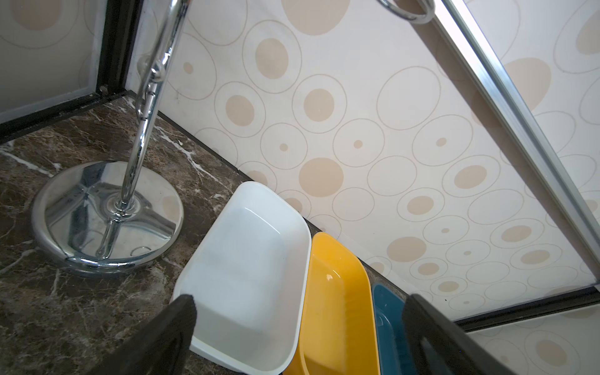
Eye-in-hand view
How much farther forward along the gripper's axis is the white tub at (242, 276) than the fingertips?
7.0 inches
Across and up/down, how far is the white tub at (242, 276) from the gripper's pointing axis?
Left: 3.5 inches and down: 7.2 inches
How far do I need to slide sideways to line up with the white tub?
Left: 3.5 inches
